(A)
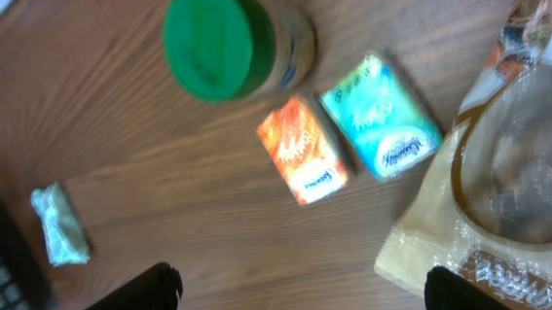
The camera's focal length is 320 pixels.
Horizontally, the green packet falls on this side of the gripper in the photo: right
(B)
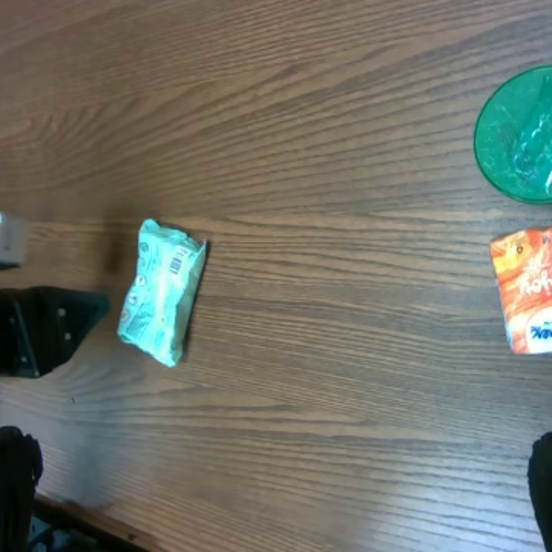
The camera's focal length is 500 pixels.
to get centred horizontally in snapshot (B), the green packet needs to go right.
